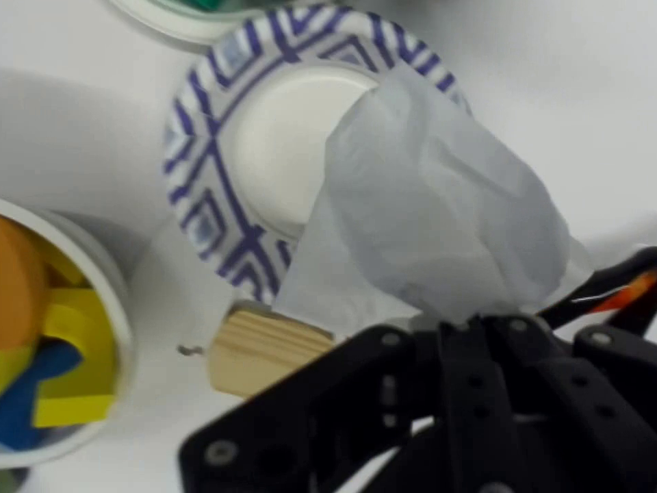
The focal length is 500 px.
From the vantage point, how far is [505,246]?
0.445ft

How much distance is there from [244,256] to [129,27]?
12.7cm

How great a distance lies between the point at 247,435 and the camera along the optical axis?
9.1 centimetres

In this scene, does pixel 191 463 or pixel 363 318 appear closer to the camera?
pixel 191 463

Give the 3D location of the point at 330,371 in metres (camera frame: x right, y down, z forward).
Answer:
(0.000, 0.027, 0.107)

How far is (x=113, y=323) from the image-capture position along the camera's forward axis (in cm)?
24.7

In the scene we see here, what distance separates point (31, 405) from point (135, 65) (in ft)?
0.587

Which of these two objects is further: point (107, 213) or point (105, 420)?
point (107, 213)

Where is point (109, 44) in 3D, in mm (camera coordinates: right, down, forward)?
(-109, -101, 261)

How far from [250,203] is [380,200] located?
147 millimetres

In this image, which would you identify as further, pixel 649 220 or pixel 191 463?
pixel 649 220

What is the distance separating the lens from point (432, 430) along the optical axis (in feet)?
0.303

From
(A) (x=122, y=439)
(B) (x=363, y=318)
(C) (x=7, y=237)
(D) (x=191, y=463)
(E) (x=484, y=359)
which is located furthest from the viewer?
(A) (x=122, y=439)

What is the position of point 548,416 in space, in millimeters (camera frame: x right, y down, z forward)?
(42, 33, 93)

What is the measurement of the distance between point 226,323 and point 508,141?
0.624 feet

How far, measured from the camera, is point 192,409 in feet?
1.090

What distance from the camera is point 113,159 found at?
0.923ft

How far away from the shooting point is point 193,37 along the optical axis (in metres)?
0.248

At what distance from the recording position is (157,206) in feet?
0.947

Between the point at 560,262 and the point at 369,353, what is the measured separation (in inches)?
2.50

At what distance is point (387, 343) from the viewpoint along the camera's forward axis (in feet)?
0.383

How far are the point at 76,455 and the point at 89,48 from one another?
0.863 feet

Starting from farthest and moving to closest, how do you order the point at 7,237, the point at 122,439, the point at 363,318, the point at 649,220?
the point at 122,439 → the point at 649,220 → the point at 7,237 → the point at 363,318
